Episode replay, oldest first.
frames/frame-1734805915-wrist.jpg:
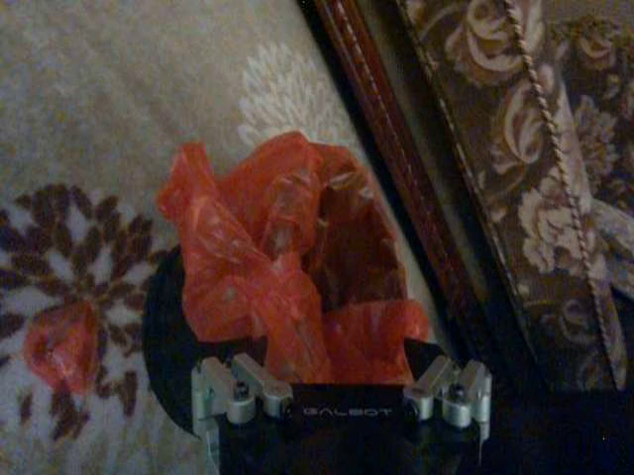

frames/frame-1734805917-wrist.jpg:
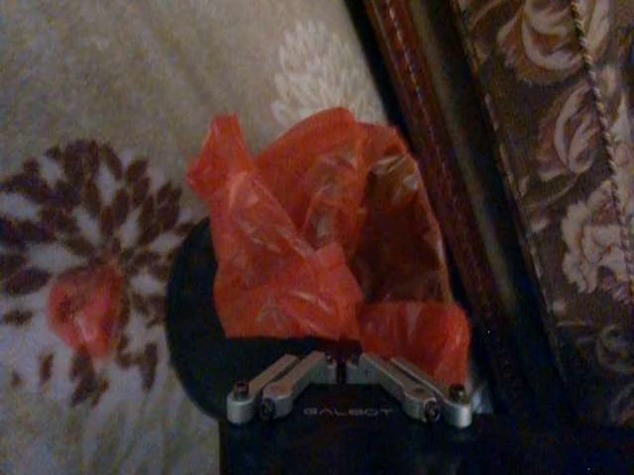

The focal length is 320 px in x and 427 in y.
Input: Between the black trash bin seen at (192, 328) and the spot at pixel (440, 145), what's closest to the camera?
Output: black trash bin seen at (192, 328)
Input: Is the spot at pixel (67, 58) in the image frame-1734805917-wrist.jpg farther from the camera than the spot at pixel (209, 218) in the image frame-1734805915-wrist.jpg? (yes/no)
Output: yes
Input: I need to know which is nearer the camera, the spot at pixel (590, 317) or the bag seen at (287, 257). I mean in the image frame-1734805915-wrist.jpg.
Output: bag seen at (287, 257)
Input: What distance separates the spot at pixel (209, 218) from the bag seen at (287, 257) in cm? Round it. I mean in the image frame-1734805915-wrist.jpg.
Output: 7
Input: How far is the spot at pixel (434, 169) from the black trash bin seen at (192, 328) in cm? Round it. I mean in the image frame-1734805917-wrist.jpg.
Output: 67
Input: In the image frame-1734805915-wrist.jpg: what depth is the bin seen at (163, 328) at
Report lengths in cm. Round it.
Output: 41
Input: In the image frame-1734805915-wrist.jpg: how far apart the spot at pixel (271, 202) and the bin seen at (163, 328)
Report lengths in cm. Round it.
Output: 22
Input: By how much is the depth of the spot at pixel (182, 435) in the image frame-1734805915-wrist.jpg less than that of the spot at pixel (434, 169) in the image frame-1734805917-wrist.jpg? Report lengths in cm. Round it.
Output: 41
